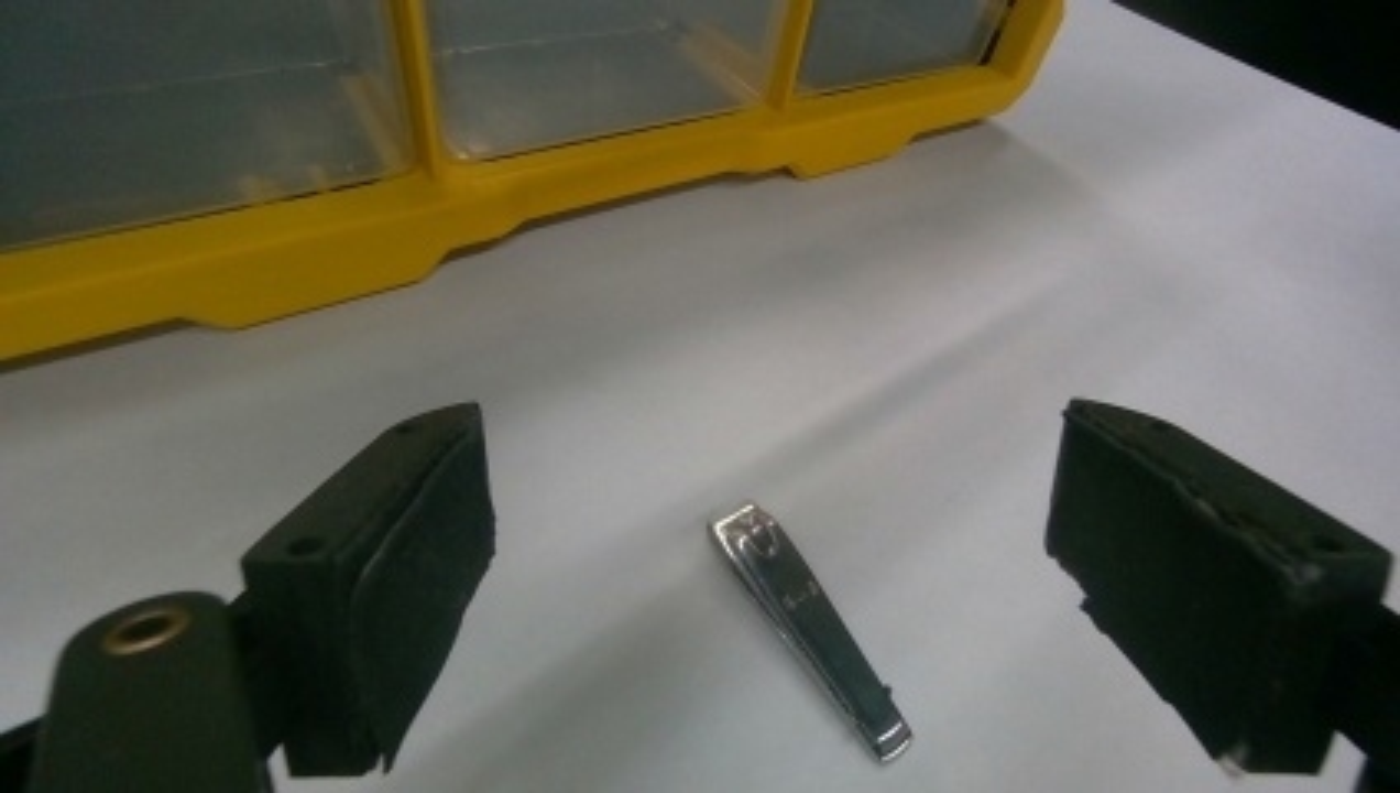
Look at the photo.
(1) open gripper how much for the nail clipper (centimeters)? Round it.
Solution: roughly 1 centimetre
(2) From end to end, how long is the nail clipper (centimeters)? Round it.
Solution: roughly 6 centimetres
